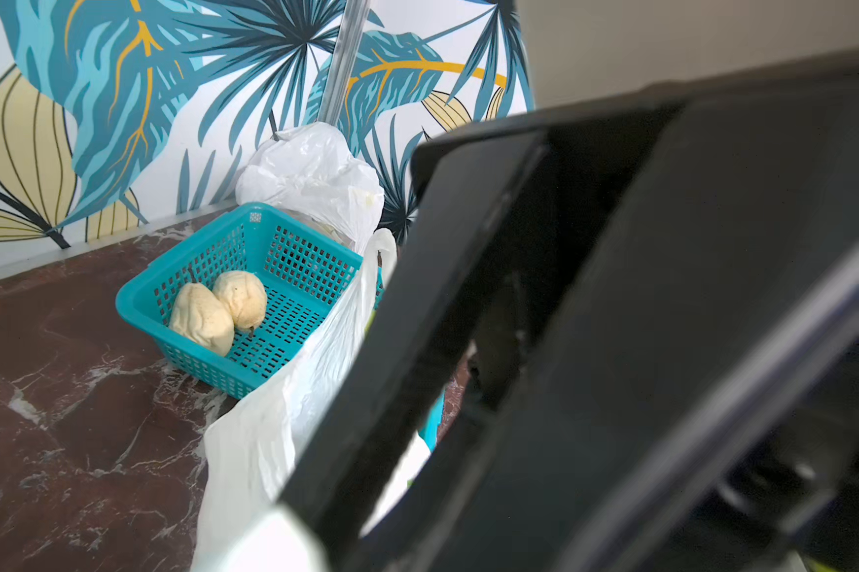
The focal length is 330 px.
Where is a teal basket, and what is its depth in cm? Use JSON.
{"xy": [304, 269], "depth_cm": 53.5}
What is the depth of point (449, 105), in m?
0.665
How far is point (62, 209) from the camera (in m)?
0.438
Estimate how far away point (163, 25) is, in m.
0.424
